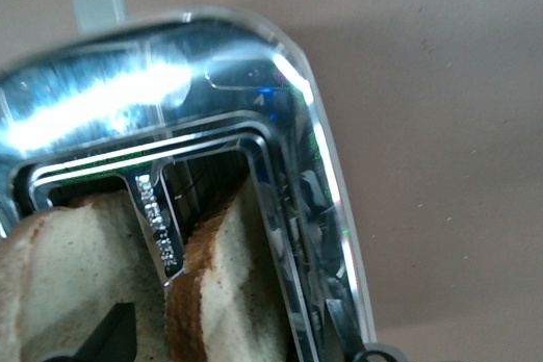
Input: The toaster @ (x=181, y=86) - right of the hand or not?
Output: No
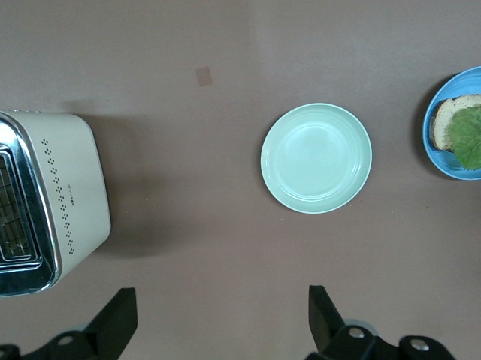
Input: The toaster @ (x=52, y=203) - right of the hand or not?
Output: No
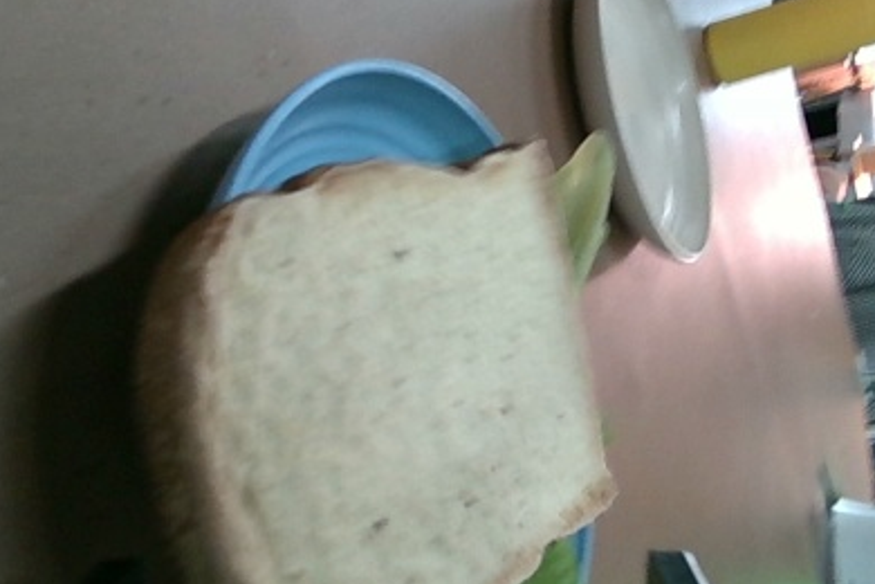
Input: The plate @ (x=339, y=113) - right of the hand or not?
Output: No
